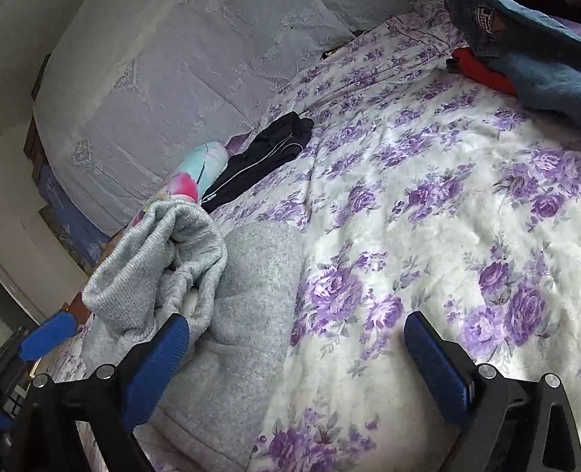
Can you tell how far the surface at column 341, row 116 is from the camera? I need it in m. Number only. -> 0.508
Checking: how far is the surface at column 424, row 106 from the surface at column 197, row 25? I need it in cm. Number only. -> 81.3
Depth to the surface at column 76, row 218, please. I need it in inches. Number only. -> 53.0
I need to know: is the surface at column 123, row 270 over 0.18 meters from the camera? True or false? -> False
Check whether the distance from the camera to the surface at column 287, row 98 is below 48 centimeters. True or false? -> False
